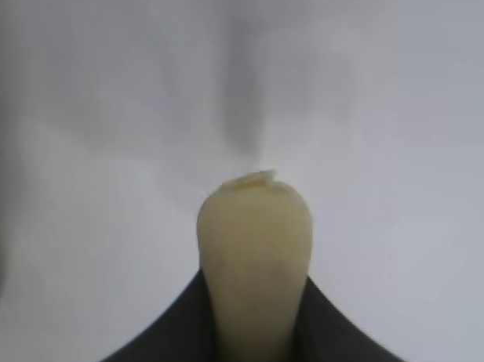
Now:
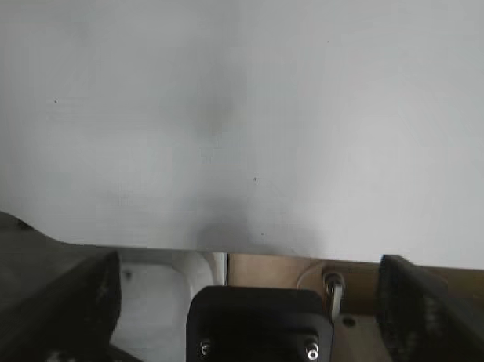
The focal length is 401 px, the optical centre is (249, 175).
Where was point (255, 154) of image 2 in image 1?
out of view
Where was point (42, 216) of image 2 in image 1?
out of view
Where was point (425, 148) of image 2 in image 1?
out of view
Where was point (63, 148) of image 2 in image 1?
out of view
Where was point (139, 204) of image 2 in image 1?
out of view
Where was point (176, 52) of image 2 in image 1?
out of view
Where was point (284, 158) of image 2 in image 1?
out of view
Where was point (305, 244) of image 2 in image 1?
out of view
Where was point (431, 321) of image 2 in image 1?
on the gripper
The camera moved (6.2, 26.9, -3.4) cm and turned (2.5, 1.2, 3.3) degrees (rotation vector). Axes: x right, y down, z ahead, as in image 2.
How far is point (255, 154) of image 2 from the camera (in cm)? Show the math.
Match in image 1: out of view, so can't triangulate
Depth by eye ≈ 30.5 cm
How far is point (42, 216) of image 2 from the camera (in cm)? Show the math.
Match in image 1: out of view, so can't triangulate
Depth by eye ≈ 32.8 cm
